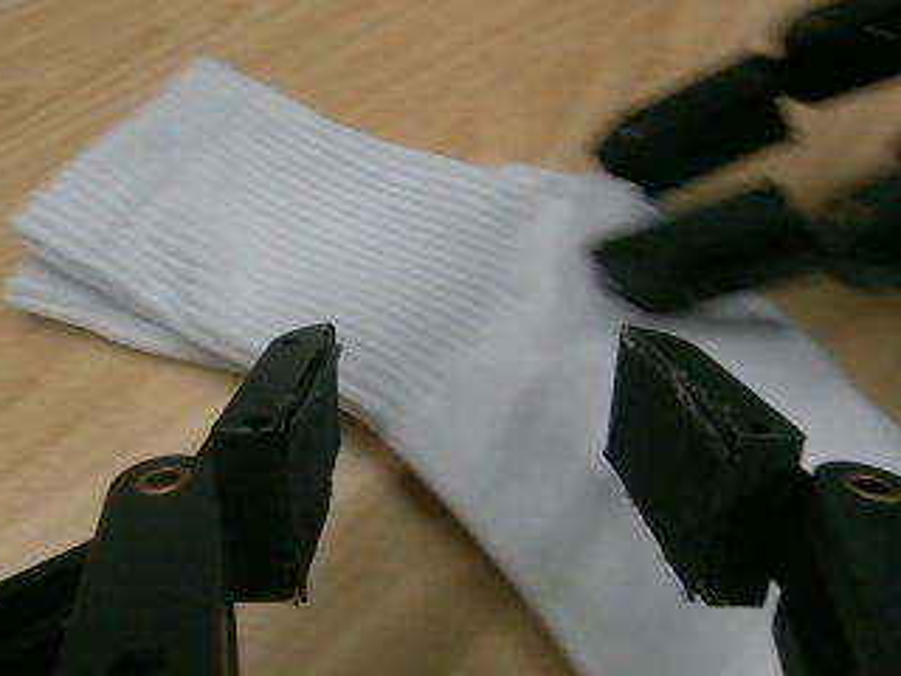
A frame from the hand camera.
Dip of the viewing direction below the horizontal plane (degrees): 59
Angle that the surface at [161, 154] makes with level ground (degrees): 1
